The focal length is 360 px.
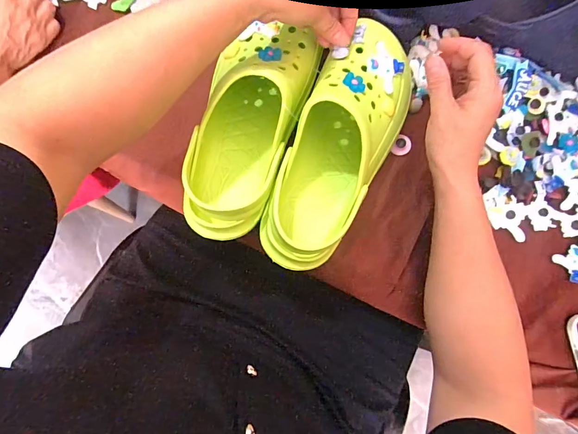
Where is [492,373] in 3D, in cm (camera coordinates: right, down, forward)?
(19.3, 14.9, 33.9)

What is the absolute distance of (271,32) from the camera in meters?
0.40

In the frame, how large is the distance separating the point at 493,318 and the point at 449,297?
42 millimetres

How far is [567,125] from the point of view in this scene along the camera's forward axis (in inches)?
17.18

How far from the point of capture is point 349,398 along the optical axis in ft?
1.43

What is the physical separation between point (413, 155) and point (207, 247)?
0.28 metres

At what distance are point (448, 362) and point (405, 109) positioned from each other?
0.28m

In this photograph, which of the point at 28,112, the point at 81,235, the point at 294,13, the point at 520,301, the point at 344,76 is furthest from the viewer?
the point at 81,235

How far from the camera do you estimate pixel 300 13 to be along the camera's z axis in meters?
0.33

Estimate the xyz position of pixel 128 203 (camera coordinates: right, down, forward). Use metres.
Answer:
(-0.458, -0.038, 1.022)

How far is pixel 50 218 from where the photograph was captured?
25.8 cm

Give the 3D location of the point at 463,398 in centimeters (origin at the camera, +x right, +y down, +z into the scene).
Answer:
(16.8, 17.5, 34.4)

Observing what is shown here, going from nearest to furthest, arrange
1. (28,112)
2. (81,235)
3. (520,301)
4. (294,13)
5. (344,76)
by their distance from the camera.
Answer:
(28,112) → (294,13) → (344,76) → (520,301) → (81,235)

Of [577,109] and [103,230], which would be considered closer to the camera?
[577,109]

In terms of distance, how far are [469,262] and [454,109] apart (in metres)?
0.15

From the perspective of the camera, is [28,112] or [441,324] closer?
[28,112]

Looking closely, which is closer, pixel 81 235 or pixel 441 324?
pixel 441 324

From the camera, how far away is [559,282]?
0.41 meters

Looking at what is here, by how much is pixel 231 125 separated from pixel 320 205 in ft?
0.46

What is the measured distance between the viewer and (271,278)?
44.1 centimetres

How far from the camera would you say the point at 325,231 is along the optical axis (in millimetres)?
404

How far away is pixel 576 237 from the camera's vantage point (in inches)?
16.73

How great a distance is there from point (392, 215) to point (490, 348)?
0.17 meters
